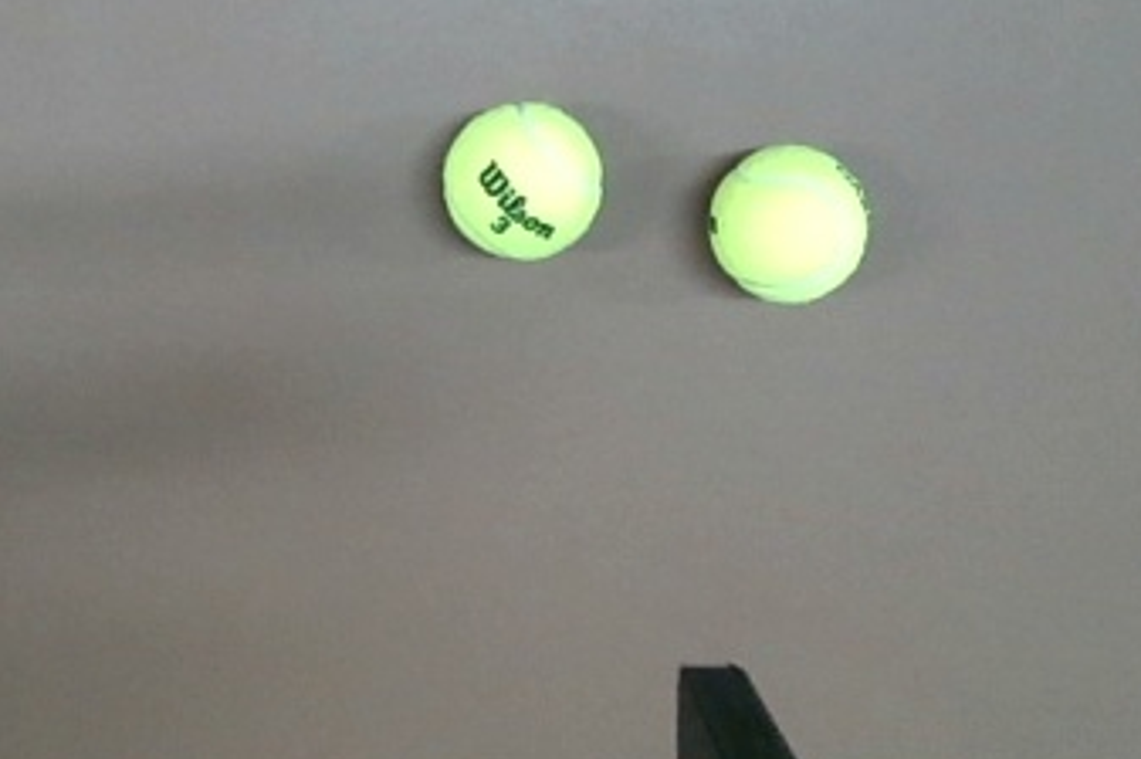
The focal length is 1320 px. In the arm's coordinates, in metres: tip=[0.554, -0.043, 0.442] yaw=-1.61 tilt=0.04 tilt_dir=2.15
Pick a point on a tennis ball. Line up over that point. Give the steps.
Tennis ball: pixel (519, 177)
Going straight down, the gripper lands at: (374, 214)
Gap right in the picture ≈ 0.061 m
Gap up in the picture ≈ 0.023 m
Picture right, in the arm's axes = (cos(yaw), sin(yaw)) = (cos(-1.61), sin(-1.61)) = (-0.039, -0.999)
Picture up, in the arm's axes = (-sin(yaw), cos(yaw)) = (0.999, -0.039)
Move = gap right × picture right + gap up × picture up = 0.061 × (-0.039, -0.999) + 0.023 × (0.999, -0.039) = (0.021, -0.062) m
Goal = tip + move = (0.554, -0.043) + (0.021, -0.062) = (0.575, -0.105) m
Length of the move = √(0.021² + (-0.062)²) = 0.065 m
Already lined up (within 0.02 m)? 0.065 ≥ 0.02, so no
